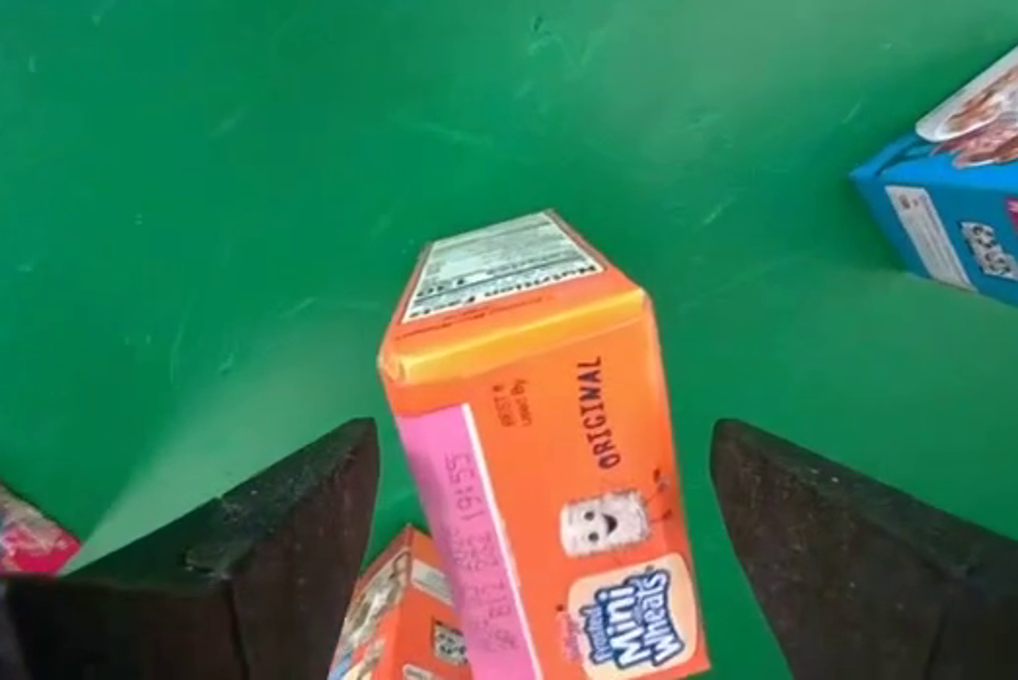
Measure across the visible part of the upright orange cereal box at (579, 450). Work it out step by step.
Actual size: about 4.0 cm
Edges: (414, 479), (669, 435)
Size in the image = sqrt((669 - 414)^2 + (479 - 435)^2) = 259 px
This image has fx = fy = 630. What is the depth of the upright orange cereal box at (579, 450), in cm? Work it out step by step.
Distance = focal length * actual size / size in the image = 630 * 4.0 / 259 = 9.7 cm
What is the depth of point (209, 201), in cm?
20.2
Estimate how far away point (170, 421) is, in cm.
22.5
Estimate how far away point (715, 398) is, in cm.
22.9
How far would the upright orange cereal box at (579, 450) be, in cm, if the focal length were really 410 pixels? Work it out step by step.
Distance = focal length * actual size / size in the image = 410 * 4.0 / 259 = 6.3 cm
